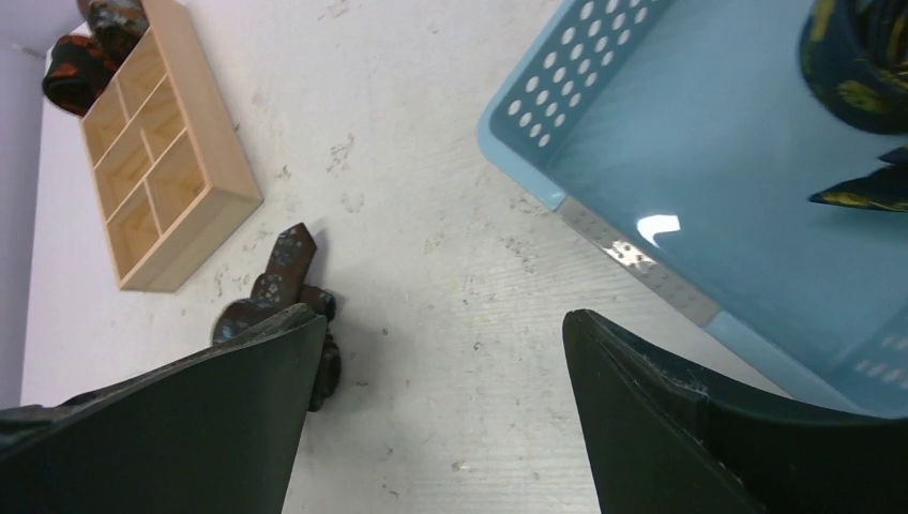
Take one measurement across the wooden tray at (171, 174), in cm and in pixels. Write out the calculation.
Physical size ≈ 25.1 cm
Edges: (142, 39), (196, 268)
Apparent size = sqrt((196 - 142)^2 + (268 - 39)^2) = 235 px
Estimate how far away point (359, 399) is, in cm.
36.0
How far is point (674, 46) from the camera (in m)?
0.281
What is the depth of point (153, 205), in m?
0.434
